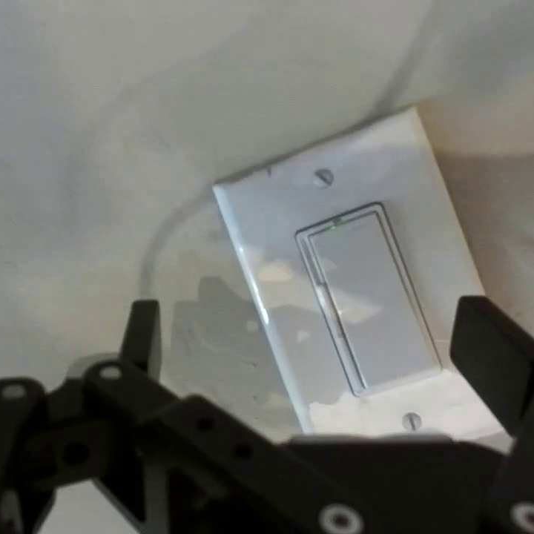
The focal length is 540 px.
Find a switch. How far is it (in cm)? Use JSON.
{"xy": [373, 297], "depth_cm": 19.7}
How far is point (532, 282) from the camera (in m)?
0.195
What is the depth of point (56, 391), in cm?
11.6
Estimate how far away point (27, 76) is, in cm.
22.2
